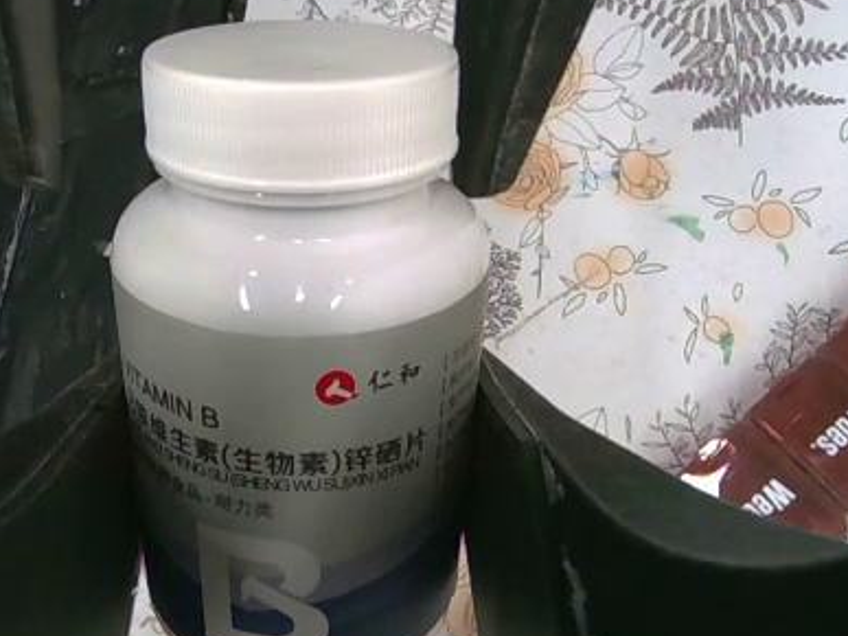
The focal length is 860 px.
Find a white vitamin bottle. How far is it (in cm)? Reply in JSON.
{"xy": [301, 266], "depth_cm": 9.7}
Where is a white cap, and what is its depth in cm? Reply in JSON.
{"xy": [281, 108], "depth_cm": 9.1}
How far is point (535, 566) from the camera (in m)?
0.09
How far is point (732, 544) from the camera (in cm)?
6.8
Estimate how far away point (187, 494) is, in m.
0.11
